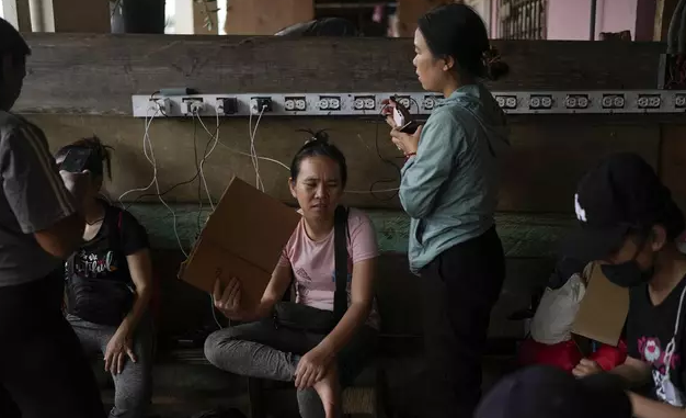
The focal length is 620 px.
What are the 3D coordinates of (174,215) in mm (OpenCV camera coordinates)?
(-605, 24, 2238)

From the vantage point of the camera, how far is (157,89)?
2.15m

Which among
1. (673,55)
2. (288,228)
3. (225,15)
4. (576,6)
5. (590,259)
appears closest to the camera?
(590,259)

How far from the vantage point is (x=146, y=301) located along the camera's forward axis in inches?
77.4

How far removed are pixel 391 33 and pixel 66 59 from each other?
10.7ft

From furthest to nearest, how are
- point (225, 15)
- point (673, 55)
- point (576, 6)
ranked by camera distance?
point (225, 15) > point (576, 6) > point (673, 55)

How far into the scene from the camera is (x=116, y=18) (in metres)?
2.30

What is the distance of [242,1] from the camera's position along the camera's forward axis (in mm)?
3665

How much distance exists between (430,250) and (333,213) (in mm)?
378

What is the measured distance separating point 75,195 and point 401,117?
0.92 meters

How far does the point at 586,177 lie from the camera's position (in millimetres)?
1135

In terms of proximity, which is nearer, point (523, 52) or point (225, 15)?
point (523, 52)

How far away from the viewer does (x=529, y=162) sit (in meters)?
2.23

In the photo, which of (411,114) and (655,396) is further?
(411,114)

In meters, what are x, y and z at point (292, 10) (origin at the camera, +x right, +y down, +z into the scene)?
(-0.31, -1.20, 3.75)

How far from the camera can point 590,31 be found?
9.05 feet

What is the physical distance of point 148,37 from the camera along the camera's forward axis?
83.8 inches

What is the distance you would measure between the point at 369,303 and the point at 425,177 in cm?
44

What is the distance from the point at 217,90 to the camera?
2.15m

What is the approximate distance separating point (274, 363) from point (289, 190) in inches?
27.2

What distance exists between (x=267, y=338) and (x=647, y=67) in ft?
5.17

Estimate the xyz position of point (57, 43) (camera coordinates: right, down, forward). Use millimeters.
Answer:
(-978, -567, 2130)

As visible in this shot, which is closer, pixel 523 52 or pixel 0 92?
pixel 0 92
